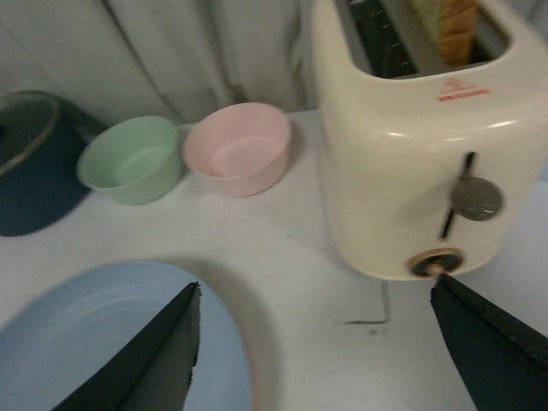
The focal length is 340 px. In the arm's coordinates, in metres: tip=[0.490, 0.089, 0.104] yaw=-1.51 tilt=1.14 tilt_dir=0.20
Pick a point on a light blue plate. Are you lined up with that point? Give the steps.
Light blue plate: pixel (69, 333)
Where the gripper would land, going straight down: (351, 374)
Offset right in the picture ≈ -0.237 m
Offset up in the picture ≈ 0.035 m
Picture right, in the arm's axes = (cos(yaw), sin(yaw)) = (cos(-1.51), sin(-1.51)) = (0.061, -0.998)
Picture up, in the arm's axes = (-sin(yaw), cos(yaw)) = (0.998, 0.061)
Move = offset right × picture right + offset up × picture up = -0.237 × (0.061, -0.998) + 0.035 × (0.998, 0.061) = (0.020, 0.239) m
Target = tip + move = (0.490, 0.089) + (0.020, 0.239) = (0.510, 0.328) m
Length of the move = √(0.020² + 0.239²) = 0.240 m
Lined up (within 0.02 m)? 0.240 ≥ 0.02, so no
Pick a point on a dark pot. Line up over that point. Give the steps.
Dark pot: pixel (43, 145)
Where the gripper would land, going straight down: (351, 374)
Offset right in the picture ≈ -0.281 m
Offset up in the picture ≈ 0.208 m
Picture right, in the arm's axes = (cos(yaw), sin(yaw)) = (cos(-1.51), sin(-1.51)) = (0.061, -0.998)
Picture up, in the arm's axes = (-sin(yaw), cos(yaw)) = (0.998, 0.061)
Move = offset right × picture right + offset up × picture up = -0.281 × (0.061, -0.998) + 0.208 × (0.998, 0.061) = (0.190, 0.293) m
Target = tip + move = (0.490, 0.089) + (0.190, 0.293) = (0.680, 0.382) m
Length of the move = √(0.190² + 0.293²) = 0.349 m
Lined up to begin with (within 0.02 m)? 0.349 ≥ 0.02, so no
